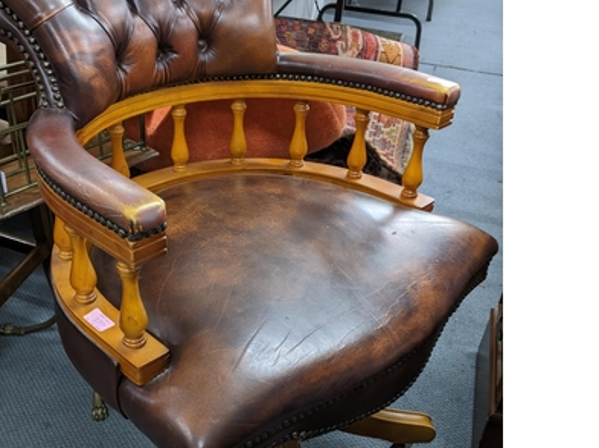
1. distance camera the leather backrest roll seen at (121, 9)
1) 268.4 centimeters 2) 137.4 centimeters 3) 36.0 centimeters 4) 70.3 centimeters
2) 137.4 centimeters
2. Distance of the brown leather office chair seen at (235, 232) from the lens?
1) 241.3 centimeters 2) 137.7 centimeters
2) 137.7 centimeters
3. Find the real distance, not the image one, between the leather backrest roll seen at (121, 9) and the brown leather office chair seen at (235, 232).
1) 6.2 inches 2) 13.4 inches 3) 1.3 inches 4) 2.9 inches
2) 13.4 inches
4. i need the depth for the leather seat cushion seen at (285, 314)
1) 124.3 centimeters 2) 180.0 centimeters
1) 124.3 centimeters
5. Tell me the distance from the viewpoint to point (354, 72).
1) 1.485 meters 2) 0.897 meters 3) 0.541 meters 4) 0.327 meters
1) 1.485 meters
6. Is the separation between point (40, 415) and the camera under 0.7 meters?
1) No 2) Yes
1) No
